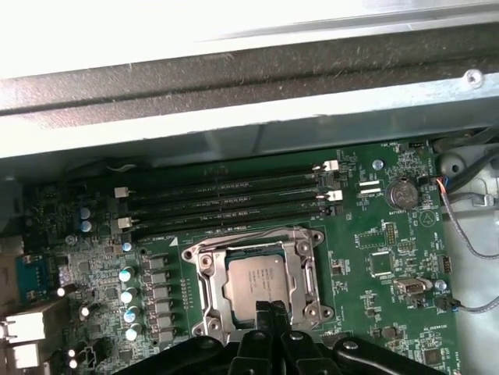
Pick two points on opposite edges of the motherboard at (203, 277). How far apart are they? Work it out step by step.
True size ≈ 30.3 cm
Opposite edges: (20, 293), (446, 256)
Apparent size = sqrt((446 - 20)^2 + (293 - 256)^2) = 428 px
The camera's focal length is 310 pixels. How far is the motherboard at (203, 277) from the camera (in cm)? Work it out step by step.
Depth = focal length * true size / apparent size = 310 * 30.3 / 428 = 21.9 cm
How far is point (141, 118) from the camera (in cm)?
7.5
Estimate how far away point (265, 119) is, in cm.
7.6
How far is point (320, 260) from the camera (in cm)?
22.5
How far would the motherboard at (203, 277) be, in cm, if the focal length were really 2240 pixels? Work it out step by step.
Depth = focal length * true size / apparent size = 2240 * 30.3 / 428 = 158.6 cm
